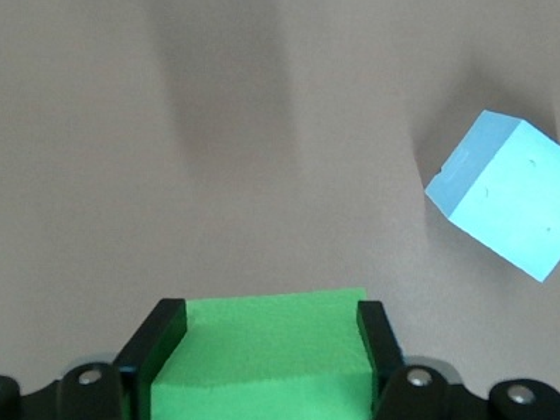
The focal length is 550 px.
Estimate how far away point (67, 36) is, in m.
0.322
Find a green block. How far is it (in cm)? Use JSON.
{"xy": [263, 389], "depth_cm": 12.7}
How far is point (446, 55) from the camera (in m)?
0.321
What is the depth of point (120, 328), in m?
0.348
